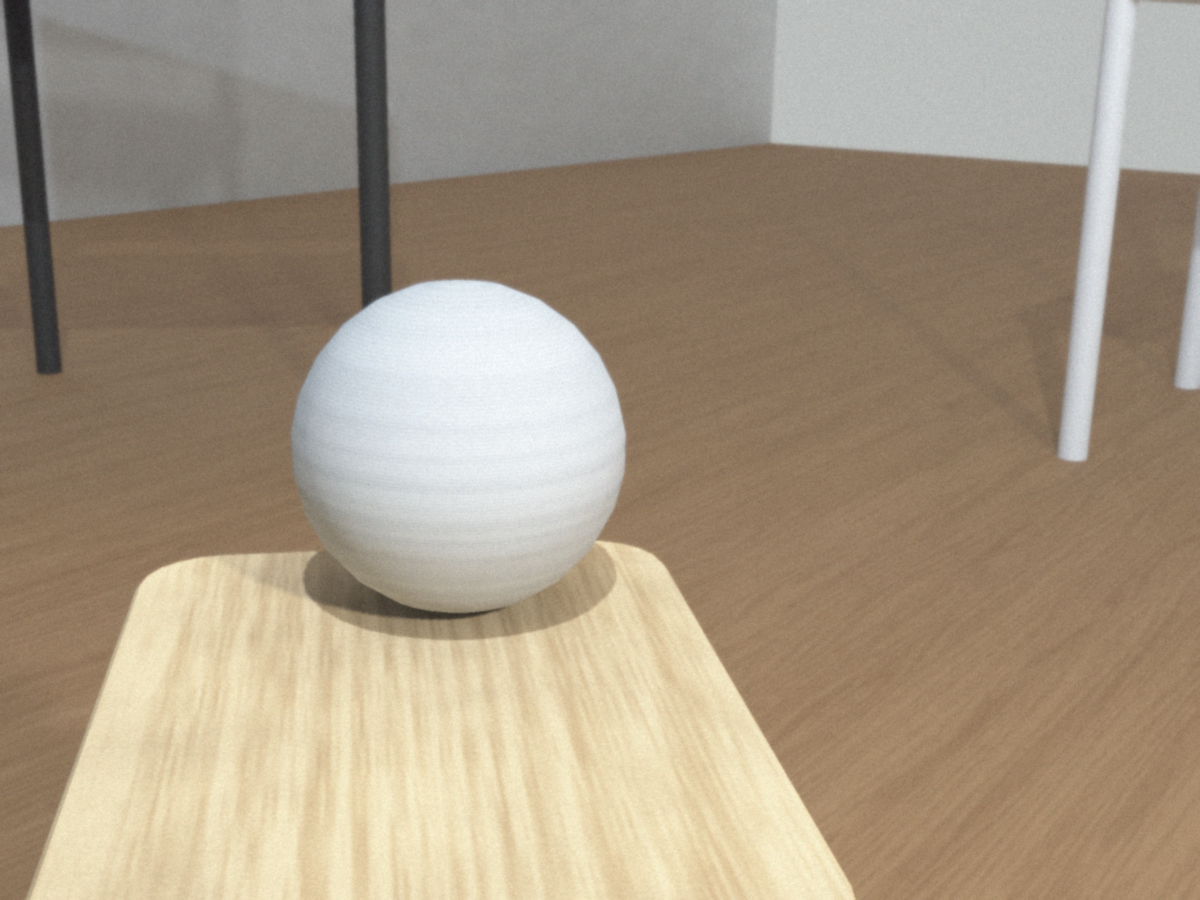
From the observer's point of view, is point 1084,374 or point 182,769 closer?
point 182,769

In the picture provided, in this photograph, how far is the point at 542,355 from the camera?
0.908 feet

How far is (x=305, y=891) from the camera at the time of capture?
206 mm

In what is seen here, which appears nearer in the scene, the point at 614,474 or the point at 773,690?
the point at 614,474

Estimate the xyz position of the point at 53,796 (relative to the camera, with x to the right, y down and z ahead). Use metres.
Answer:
(-0.294, 0.186, 0.799)

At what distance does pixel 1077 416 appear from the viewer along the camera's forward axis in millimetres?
1433

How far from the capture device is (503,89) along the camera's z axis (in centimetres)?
393.9

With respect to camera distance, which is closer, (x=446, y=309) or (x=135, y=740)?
(x=135, y=740)

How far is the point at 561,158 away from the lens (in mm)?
4187

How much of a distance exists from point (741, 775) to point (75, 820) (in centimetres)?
10.3

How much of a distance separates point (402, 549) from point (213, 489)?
1085 mm

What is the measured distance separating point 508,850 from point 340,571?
0.120 meters

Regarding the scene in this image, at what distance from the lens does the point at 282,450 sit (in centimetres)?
143.4

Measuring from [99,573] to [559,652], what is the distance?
90.9 cm

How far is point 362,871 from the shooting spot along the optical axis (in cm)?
21.1

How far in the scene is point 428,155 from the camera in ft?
12.327

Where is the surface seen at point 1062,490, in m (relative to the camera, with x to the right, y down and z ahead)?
(0.421, 0.037, 1.353)
